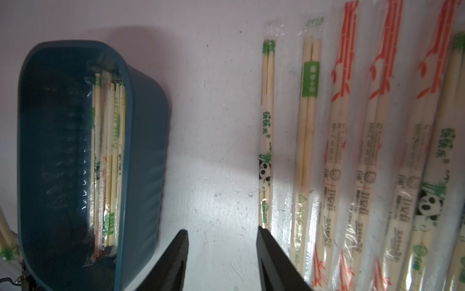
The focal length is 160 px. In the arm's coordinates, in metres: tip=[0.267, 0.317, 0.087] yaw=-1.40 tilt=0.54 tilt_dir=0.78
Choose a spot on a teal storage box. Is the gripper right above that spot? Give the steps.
Teal storage box: pixel (54, 89)
Spot straight below the gripper: (250, 197)
Offset right in the picture ≈ -0.237 m
Offset up in the picture ≈ 0.110 m
Picture right, in the arm's axes = (cos(yaw), sin(yaw)) = (cos(-1.40), sin(-1.40)) = (0.170, -0.985)
Picture up, in the arm's axes = (-sin(yaw), cos(yaw)) = (0.985, 0.170)
Move = offset right × picture right + offset up × picture up = -0.237 × (0.170, -0.985) + 0.110 × (0.985, 0.170) = (0.068, 0.252) m
Target = tip + move = (0.267, 0.317) + (0.068, 0.252) = (0.335, 0.569) m
Length of the move = √(0.068² + 0.252²) = 0.261 m
Lined up (within 0.02 m)? 0.261 ≥ 0.02, so no
